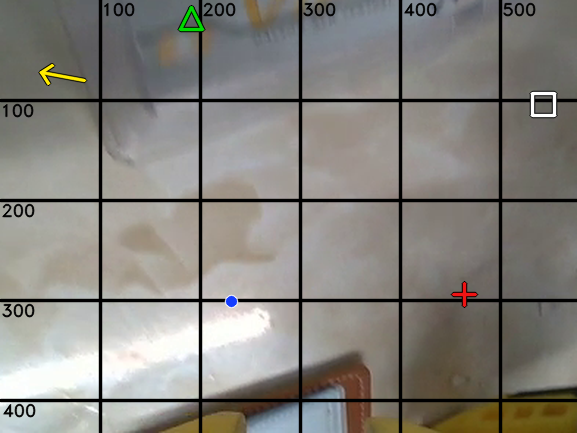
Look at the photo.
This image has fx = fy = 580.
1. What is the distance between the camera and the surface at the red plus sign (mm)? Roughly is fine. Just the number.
216
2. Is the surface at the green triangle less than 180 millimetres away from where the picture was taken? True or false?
True.
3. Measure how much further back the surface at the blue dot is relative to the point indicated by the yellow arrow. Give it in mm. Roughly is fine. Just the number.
38
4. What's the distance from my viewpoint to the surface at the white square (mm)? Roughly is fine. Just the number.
209
